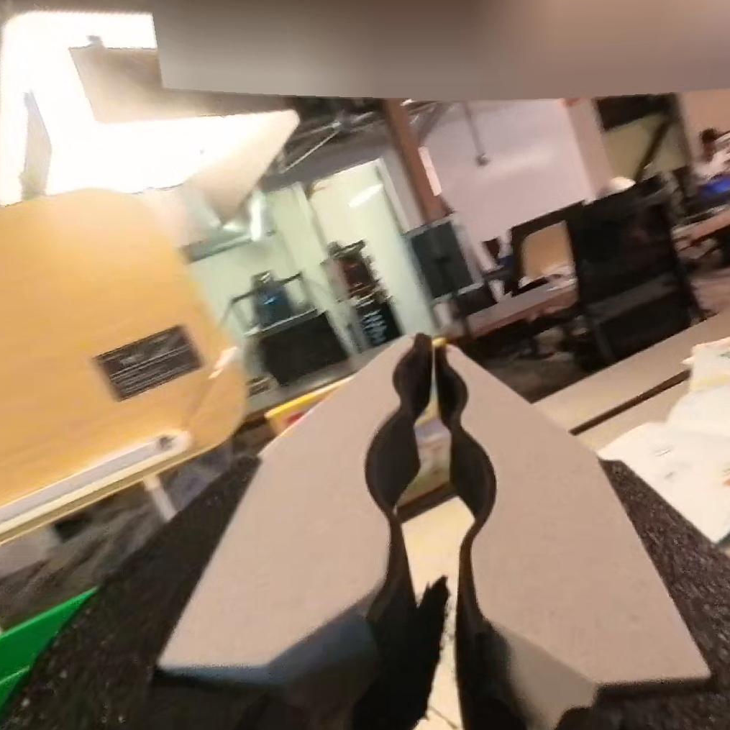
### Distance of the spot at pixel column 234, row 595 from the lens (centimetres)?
7.3

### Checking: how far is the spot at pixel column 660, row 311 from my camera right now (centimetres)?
229.4

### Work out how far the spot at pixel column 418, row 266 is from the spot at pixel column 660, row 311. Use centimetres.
101.9

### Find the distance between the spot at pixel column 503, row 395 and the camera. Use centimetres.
11.0

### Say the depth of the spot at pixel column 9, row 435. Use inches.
17.4

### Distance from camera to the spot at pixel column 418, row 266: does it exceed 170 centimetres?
yes

